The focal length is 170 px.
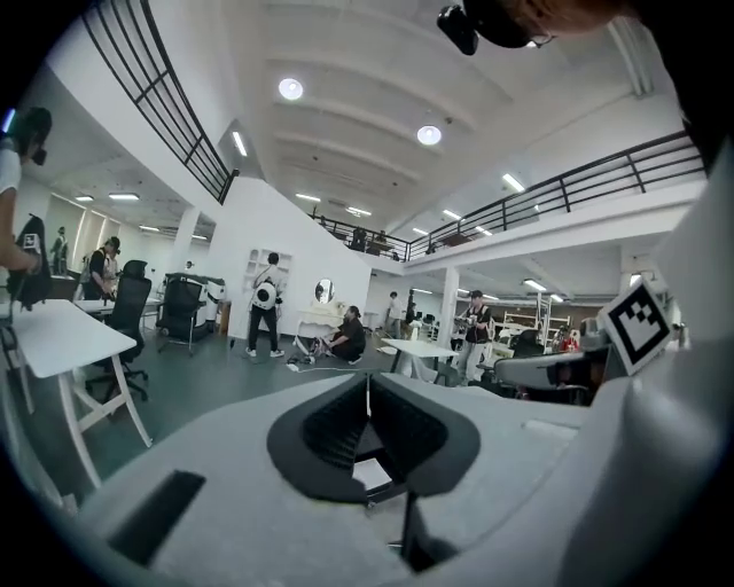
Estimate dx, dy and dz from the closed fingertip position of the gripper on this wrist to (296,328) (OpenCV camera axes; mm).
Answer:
(-1609, 839, 3571)

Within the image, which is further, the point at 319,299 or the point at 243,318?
the point at 319,299

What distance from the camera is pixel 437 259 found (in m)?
4.650

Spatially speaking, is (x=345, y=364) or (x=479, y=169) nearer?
(x=345, y=364)

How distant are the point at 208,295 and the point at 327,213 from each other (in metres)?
7.826

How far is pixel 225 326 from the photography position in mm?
2847

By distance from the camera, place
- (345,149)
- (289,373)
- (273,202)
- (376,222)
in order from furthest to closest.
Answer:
(376,222) > (345,149) > (273,202) > (289,373)

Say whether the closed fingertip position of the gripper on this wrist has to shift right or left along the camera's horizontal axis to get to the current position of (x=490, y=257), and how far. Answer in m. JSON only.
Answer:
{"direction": "right", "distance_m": 2.554}

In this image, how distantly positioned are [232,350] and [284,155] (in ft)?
24.075

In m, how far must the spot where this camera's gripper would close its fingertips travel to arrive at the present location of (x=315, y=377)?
2.574

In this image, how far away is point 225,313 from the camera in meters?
2.851

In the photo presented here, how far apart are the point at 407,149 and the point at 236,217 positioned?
18.342ft

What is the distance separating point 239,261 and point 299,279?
144.3 centimetres

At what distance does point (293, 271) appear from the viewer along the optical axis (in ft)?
12.276

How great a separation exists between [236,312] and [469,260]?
5.107 m

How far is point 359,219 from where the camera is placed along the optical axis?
9.544 meters

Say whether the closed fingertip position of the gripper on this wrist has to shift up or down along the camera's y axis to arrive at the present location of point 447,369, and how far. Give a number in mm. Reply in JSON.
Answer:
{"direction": "down", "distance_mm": 1745}

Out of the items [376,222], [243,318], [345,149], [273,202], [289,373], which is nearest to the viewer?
[289,373]

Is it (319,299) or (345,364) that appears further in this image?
(319,299)

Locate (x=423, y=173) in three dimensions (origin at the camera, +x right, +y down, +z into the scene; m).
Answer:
(2.173, -4.466, 5.776)

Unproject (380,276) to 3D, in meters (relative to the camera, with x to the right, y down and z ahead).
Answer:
(0.511, -0.491, 6.908)

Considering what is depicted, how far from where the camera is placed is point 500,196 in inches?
194.63

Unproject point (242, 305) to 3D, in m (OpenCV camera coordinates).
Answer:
(-2.465, 0.328, 2.971)

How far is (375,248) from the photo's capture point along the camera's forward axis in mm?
6532

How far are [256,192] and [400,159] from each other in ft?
16.186

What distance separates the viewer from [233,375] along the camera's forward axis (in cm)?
166.2

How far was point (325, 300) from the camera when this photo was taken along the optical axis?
13.161ft
